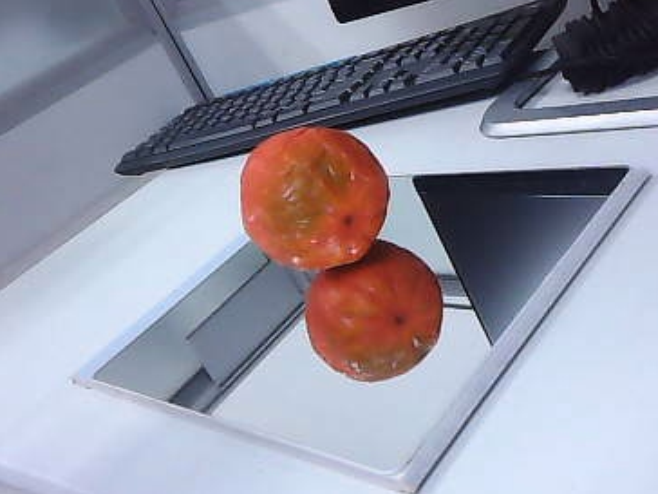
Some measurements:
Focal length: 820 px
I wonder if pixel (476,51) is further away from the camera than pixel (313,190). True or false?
true

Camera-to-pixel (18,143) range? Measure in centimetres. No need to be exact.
approx. 93 centimetres

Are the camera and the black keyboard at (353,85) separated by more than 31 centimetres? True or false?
true

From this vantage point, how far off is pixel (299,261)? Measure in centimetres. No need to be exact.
approx. 39 centimetres

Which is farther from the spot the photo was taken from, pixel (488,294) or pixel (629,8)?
pixel (629,8)

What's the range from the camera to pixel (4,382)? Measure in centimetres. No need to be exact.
approx. 52 centimetres

